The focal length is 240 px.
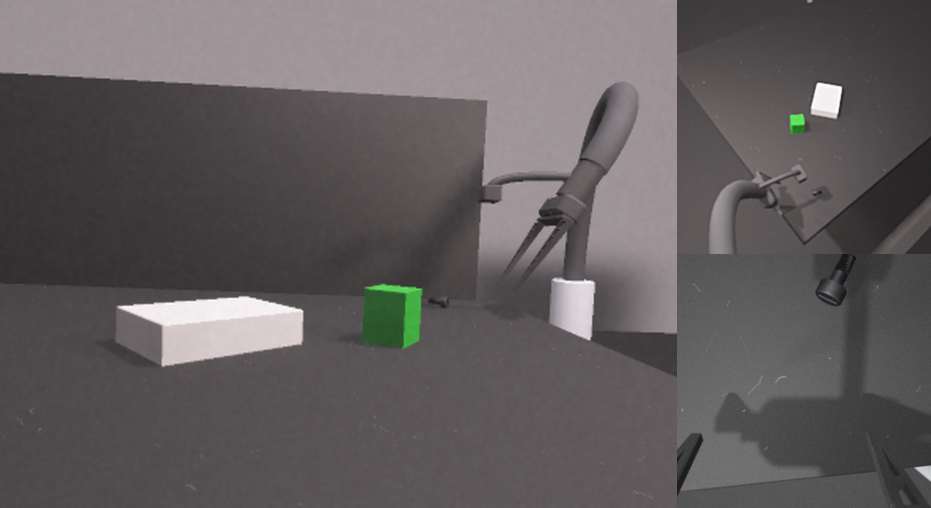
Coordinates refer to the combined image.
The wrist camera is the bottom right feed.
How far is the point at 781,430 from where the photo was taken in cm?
16.7

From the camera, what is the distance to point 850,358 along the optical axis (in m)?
0.165

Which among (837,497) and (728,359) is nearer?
(728,359)

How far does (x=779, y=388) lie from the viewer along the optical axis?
0.546 feet

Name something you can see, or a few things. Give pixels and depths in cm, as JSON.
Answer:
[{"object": "bolt", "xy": [833, 286], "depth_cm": 14.7}]

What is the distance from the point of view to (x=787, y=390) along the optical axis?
0.166m

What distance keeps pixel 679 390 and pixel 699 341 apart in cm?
3.8

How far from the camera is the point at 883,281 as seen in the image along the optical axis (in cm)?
16.5

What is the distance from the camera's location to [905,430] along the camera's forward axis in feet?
0.541

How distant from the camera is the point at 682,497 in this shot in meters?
1.011

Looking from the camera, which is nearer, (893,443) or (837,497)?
(893,443)

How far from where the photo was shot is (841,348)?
0.166 metres

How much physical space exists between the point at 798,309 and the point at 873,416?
0.091 m

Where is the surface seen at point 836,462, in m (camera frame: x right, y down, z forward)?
(0.022, 0.056, 0.166)

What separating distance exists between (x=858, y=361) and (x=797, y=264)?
0.080 meters

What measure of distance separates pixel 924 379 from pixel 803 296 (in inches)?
3.96

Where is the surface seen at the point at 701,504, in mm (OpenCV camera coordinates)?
(-443, 532, 1010)
